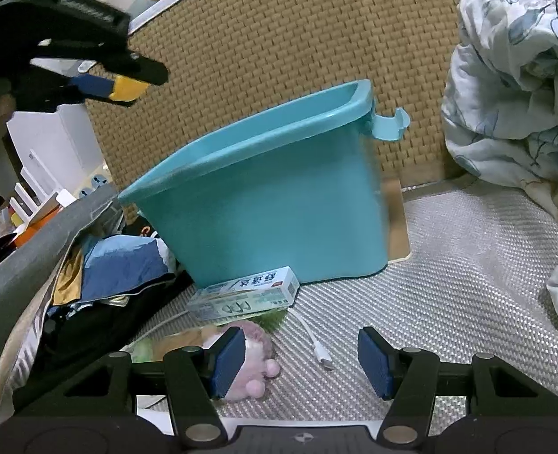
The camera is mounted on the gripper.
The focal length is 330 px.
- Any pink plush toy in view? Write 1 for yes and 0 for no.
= 1
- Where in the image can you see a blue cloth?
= 117,267
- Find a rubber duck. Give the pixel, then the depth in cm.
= Not in frame.
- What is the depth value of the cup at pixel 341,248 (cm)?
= Not visible.
